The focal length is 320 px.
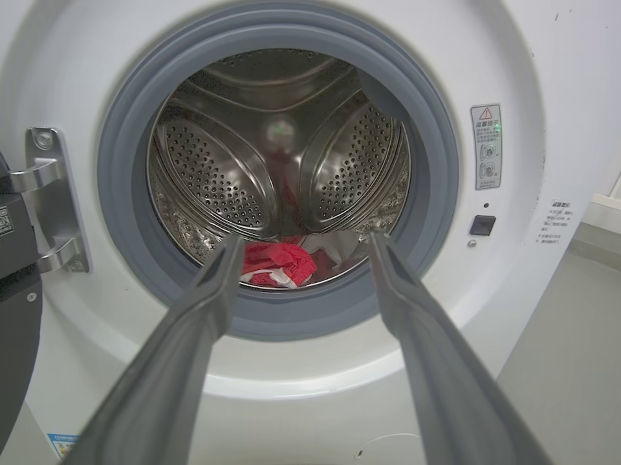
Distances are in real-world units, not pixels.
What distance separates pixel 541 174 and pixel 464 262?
0.117 meters

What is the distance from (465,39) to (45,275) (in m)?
0.429

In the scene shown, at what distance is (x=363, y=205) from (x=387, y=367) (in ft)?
1.296

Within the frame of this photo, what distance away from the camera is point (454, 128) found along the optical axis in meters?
0.284

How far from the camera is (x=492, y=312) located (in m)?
0.369

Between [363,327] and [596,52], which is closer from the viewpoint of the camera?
[596,52]

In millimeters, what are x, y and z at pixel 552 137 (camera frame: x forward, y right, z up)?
(273, 213, 84)

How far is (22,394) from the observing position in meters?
0.273

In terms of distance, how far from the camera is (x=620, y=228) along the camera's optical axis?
1527mm

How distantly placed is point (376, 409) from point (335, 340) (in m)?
0.132

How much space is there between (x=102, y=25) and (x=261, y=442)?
514 mm

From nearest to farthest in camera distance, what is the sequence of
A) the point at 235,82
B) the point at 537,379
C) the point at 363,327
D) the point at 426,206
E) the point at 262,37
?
the point at 262,37
the point at 426,206
the point at 363,327
the point at 235,82
the point at 537,379

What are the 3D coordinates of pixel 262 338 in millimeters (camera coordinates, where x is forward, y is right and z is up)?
(385, -57, -127)

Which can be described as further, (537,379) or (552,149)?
(537,379)

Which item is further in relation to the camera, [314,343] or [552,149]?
[314,343]

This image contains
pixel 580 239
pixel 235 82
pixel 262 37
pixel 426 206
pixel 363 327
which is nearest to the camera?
pixel 262 37

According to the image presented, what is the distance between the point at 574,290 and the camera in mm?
1097

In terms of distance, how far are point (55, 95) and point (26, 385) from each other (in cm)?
25.3

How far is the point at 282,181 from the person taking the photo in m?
0.696

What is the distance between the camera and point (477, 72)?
0.259 m

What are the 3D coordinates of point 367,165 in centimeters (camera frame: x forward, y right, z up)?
(69.6, 12.5, 14.8)

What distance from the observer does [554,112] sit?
263 mm

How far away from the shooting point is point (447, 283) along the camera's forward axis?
36.9 centimetres
